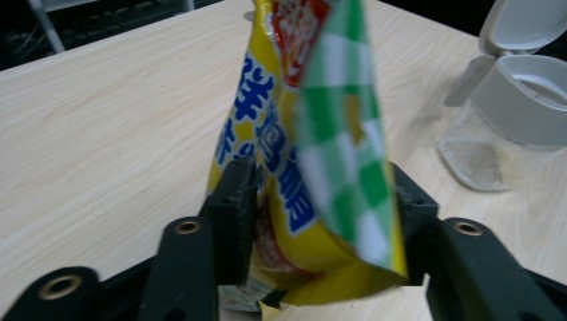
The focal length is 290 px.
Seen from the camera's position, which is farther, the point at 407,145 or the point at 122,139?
the point at 407,145

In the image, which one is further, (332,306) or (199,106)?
(199,106)

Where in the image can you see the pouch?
(314,166)

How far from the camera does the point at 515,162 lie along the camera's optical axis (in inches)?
9.75

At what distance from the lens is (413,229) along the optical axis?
0.074m

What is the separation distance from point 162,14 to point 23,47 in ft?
2.520

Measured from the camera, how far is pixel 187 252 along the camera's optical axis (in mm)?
62

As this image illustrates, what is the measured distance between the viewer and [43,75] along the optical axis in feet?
1.097

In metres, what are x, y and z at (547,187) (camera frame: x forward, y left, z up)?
(0.291, -0.269, -0.028)

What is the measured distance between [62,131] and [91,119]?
1.09 inches

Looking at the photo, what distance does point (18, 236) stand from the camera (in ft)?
0.689

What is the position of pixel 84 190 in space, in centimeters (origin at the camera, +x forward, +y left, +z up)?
(24.0, 16.5, -2.6)

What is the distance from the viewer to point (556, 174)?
0.305 metres

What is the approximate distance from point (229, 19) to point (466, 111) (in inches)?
14.84

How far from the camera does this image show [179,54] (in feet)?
1.276

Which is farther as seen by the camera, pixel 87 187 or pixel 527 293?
pixel 87 187

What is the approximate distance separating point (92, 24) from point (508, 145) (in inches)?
82.67

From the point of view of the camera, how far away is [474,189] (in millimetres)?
279
